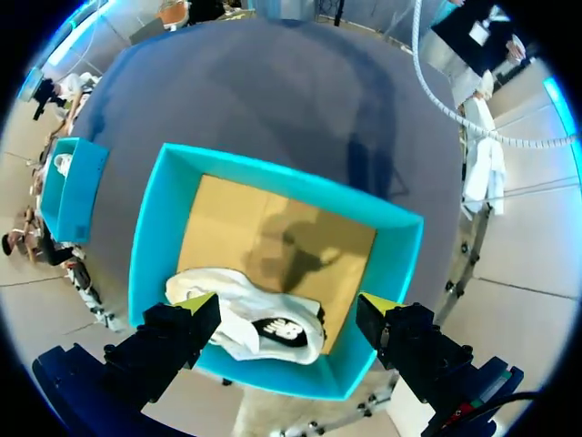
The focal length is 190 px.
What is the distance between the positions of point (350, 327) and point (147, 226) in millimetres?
376

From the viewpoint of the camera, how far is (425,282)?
33.8 centimetres

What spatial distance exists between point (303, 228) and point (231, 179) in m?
0.159

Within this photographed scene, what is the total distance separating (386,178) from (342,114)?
0.167 meters

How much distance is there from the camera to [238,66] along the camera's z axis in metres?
0.372

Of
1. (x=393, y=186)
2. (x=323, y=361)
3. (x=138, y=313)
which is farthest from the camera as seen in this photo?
(x=393, y=186)

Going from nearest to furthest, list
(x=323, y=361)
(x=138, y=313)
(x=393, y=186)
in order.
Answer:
(x=138, y=313), (x=323, y=361), (x=393, y=186)

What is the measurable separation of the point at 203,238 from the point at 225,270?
7.9 centimetres

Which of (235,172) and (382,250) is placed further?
(382,250)

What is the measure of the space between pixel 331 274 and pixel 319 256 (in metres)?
0.041

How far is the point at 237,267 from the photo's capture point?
0.342 meters

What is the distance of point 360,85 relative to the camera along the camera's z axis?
0.363 metres

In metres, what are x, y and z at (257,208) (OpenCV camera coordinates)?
(-0.058, -0.027, 0.346)

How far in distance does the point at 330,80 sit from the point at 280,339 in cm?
55.7

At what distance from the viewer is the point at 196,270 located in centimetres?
30.7

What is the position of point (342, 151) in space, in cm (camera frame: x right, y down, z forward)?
(10.5, -14.1, 35.4)

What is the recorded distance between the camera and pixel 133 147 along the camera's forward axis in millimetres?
366

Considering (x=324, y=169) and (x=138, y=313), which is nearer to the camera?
(x=138, y=313)

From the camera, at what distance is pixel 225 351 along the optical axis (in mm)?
251

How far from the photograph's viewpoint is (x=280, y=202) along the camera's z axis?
34.7 centimetres

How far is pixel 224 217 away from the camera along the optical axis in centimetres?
34.6

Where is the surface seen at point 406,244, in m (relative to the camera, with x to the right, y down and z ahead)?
(0.158, 0.030, 0.227)

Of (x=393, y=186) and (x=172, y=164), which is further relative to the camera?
(x=393, y=186)
